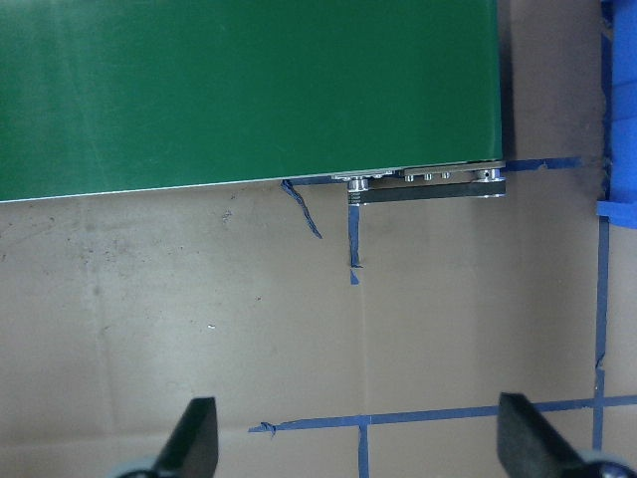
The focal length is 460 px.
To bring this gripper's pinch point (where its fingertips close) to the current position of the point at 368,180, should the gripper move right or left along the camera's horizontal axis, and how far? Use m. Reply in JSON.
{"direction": "right", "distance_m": 0.028}

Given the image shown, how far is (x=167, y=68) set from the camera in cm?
34.8

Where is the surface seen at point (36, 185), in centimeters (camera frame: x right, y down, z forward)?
(-22.0, -4.1, 35.7)

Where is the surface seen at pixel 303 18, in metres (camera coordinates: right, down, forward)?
(-0.013, -0.164, 0.344)

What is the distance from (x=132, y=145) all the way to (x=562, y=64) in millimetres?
380

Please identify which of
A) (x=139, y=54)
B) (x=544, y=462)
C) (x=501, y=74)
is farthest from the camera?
(x=501, y=74)

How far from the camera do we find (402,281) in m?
0.44

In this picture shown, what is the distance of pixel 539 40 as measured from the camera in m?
0.41

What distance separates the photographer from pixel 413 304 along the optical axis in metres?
0.45

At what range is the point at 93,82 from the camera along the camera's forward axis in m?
0.35

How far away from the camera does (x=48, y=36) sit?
13.51 inches

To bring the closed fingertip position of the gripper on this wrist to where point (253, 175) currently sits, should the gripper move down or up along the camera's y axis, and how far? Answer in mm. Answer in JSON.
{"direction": "up", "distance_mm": 107}

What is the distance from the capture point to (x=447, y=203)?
43.4 cm

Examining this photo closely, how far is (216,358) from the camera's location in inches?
17.75

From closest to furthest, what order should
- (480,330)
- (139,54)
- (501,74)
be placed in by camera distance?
(139,54) < (501,74) < (480,330)

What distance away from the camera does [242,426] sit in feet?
1.51

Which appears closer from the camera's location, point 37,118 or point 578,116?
point 37,118

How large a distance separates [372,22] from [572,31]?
20.2 centimetres

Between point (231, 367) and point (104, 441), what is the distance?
0.492 feet

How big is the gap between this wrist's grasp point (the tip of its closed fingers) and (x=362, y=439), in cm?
33.8

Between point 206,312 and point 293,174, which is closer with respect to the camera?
point 293,174

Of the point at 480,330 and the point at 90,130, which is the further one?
the point at 480,330

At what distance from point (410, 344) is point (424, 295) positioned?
5.0cm

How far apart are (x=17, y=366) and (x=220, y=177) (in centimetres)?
29.1

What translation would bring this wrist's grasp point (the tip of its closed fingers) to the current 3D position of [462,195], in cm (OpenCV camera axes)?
(10.1, -9.2, 20.7)

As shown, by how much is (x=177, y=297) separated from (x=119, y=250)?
0.07 meters

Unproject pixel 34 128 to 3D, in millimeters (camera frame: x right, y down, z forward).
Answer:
(-218, -84, 352)
